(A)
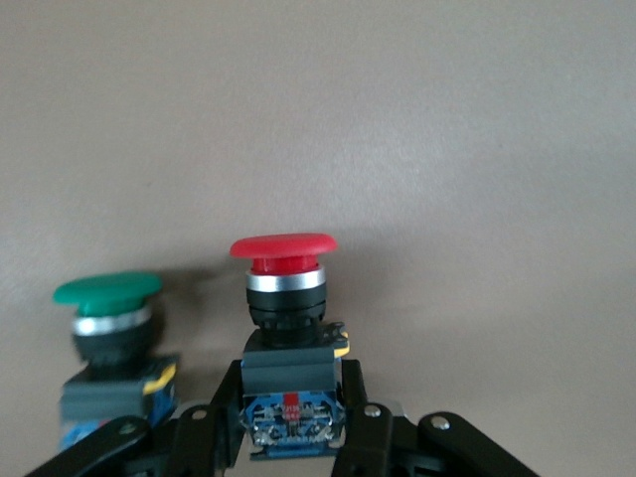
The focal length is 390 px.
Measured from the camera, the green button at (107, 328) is 14.7 centimetres away.
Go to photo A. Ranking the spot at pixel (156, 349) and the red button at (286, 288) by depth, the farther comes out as the spot at pixel (156, 349).
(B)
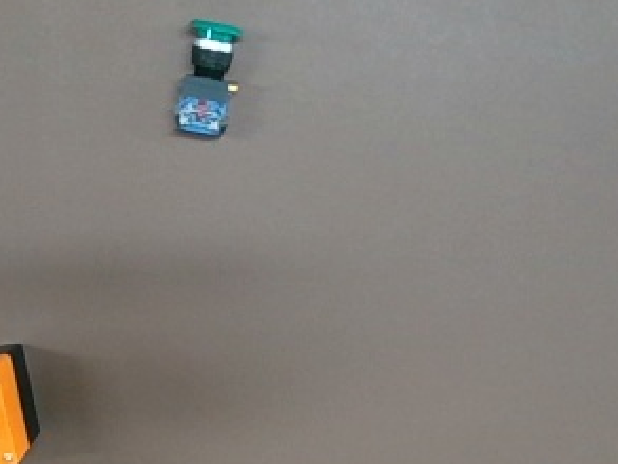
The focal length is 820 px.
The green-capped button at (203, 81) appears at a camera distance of 57.9 centimetres.
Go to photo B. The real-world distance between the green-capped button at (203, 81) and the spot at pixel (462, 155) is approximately 19.8 centimetres.
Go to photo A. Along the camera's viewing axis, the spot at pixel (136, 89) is 16.7 centimetres out.
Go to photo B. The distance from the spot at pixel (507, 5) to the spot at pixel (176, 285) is 31.8 centimetres.
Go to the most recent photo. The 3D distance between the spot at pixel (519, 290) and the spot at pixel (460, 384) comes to 8.7 centimetres.
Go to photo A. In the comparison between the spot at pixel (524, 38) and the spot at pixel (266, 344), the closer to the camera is the spot at pixel (266, 344).
